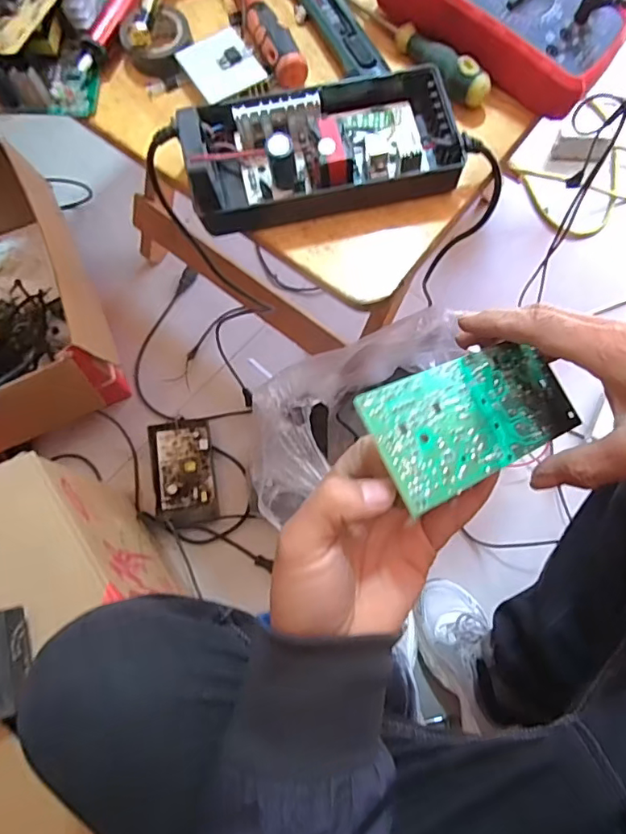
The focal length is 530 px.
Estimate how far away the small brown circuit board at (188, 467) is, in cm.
85.6
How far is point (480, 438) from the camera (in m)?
0.297
